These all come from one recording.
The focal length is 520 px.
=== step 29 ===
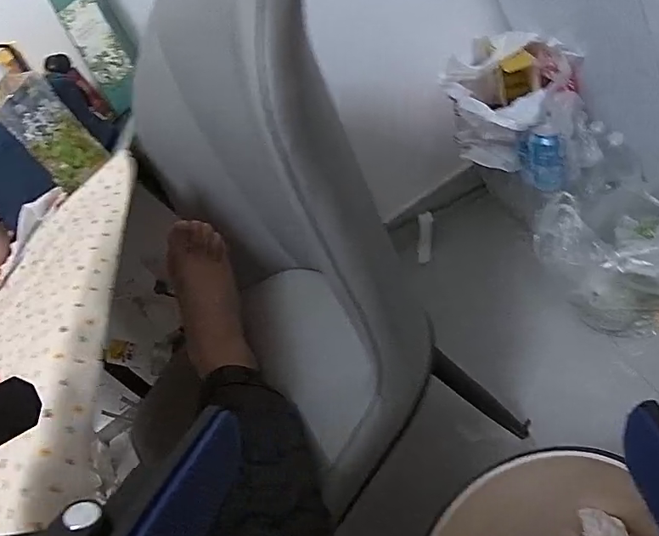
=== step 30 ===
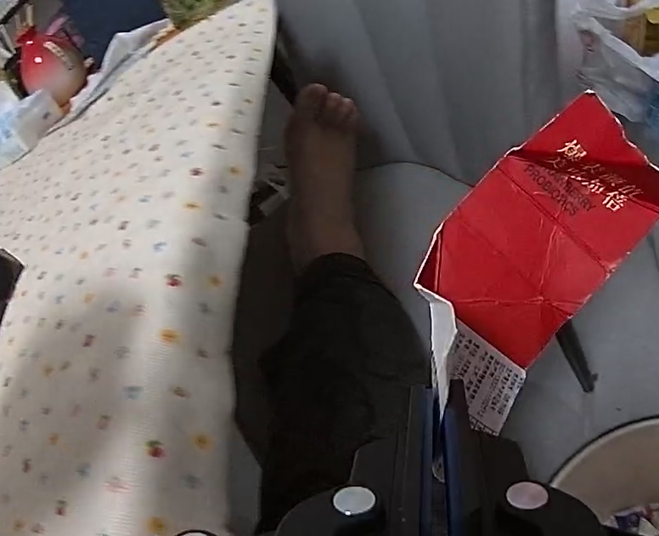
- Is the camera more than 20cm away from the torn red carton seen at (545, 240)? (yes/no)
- No.
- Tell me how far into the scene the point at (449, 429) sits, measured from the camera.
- The distance between the camera and the point at (449, 429) comes out to 9.9cm.
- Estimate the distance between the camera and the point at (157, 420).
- Measured from the camera, the point at (157, 420) is 20.7cm away.
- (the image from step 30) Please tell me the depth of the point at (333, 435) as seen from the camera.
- By my estimate, the point at (333, 435) is 37.0cm from the camera.
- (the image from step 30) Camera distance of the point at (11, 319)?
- From where the picture was taken, the point at (11, 319) is about 32.2cm away.
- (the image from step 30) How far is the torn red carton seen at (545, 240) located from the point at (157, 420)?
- In the real scene, the torn red carton seen at (545, 240) and the point at (157, 420) are separated by 16.7cm, point to point.
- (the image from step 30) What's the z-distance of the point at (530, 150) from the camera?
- From where the picture was taken, the point at (530, 150) is about 13.1cm away.
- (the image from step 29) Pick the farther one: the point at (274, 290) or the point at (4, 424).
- Comparing the point at (4, 424) and the point at (274, 290), the more distant object is the point at (274, 290).
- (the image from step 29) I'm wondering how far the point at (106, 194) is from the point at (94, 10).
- The real-world distance between the point at (94, 10) and the point at (106, 194) is approximately 52.4cm.
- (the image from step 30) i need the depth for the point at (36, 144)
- Along the camera's viewing axis, the point at (36, 144) is 62.5cm out.
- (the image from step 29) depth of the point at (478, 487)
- The point at (478, 487) appears at a camera distance of 43.8cm.
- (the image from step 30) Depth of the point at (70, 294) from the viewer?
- From where the picture was taken, the point at (70, 294) is about 29.3cm away.
